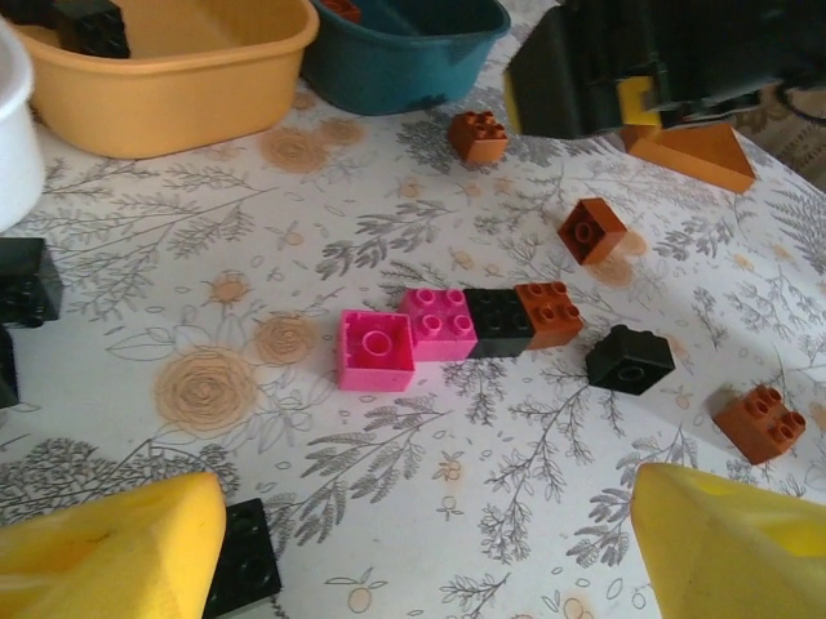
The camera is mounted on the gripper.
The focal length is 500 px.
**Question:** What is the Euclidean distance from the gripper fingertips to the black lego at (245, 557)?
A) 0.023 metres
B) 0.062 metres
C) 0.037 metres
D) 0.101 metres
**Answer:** D)

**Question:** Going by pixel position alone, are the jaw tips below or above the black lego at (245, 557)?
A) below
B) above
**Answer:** B)

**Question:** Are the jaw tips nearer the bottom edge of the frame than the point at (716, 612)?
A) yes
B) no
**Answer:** B)

